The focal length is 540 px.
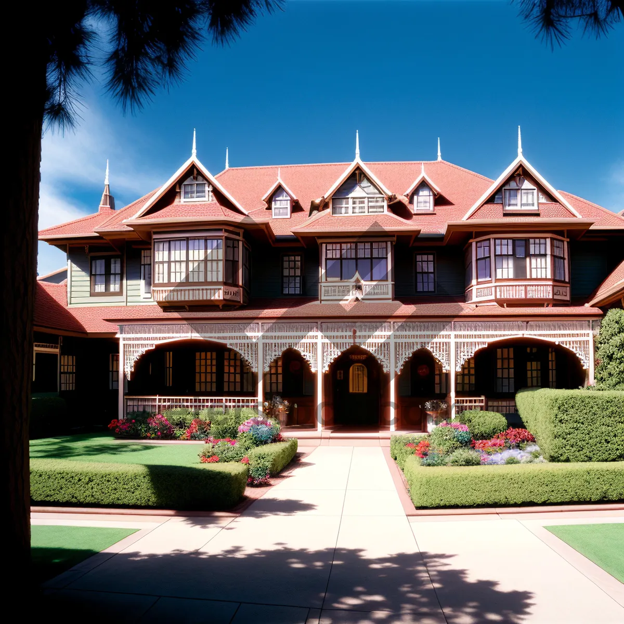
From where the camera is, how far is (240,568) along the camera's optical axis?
7.28 meters

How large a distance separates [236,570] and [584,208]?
77.7 ft

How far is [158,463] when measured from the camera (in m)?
14.1

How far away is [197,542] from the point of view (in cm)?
842

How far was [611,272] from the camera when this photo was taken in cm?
2328

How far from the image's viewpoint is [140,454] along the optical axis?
15781 mm

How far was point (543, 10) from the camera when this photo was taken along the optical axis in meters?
5.48

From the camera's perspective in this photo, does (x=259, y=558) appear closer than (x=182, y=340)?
Yes

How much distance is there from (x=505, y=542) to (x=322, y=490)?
4770 mm

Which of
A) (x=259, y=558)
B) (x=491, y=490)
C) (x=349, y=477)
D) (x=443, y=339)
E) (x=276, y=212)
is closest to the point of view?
(x=259, y=558)

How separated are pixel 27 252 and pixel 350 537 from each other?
6454 millimetres

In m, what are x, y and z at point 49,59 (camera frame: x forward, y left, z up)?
(5.64, 2.74, 2.64)

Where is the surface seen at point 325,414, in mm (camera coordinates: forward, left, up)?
(21656, -531, -4093)

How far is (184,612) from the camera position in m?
5.84

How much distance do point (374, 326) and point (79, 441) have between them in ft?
36.5

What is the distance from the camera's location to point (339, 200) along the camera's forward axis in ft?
77.8

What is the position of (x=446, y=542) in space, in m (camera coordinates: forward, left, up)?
(8.49, -2.11, -3.61)

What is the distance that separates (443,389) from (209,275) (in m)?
11.1

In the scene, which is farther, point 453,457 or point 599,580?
point 453,457

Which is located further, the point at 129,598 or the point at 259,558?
the point at 259,558

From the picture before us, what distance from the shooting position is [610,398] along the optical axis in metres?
12.3

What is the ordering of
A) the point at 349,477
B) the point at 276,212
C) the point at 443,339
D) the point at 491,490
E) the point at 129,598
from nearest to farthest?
the point at 129,598
the point at 491,490
the point at 349,477
the point at 443,339
the point at 276,212

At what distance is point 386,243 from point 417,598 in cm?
1806
